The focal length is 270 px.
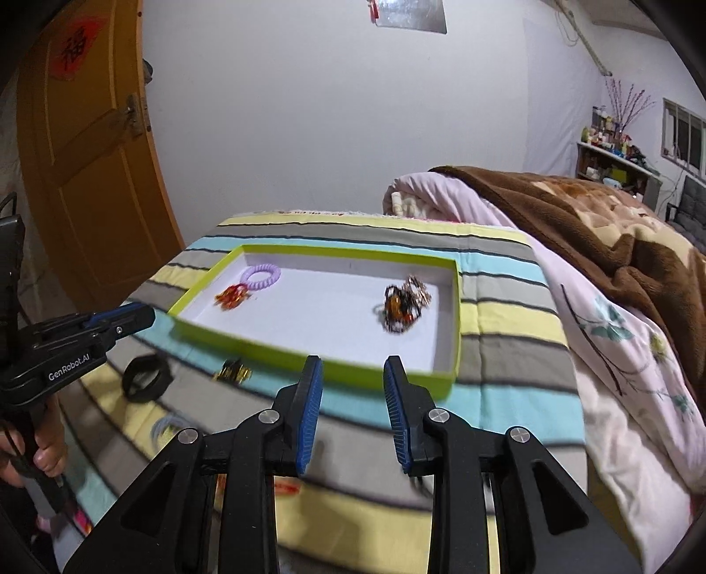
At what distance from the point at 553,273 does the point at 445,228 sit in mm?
198

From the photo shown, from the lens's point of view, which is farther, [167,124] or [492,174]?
[167,124]

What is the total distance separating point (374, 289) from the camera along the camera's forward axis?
0.29 meters

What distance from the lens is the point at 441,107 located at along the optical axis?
3.672 ft

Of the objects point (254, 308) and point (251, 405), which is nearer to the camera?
point (251, 405)

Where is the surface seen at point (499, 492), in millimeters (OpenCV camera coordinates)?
(44, 58, 56)

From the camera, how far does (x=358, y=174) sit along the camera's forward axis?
1.29 m

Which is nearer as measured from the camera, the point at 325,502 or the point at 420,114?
the point at 325,502

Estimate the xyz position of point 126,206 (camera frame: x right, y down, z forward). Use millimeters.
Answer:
(-938, -376, 796)

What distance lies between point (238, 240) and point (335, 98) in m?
1.02

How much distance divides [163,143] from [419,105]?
1306mm

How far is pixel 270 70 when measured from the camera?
87.7 centimetres

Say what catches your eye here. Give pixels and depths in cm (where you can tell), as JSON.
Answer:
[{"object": "brown blanket", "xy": [587, 221]}, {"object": "orange door", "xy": [88, 177]}, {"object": "striped cloth", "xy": [499, 283], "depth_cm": 28.0}]

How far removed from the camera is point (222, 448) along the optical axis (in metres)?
0.07

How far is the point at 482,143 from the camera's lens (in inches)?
50.00

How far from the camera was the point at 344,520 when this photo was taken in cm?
12.4

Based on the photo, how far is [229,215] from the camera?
1.28 m

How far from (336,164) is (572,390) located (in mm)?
1326
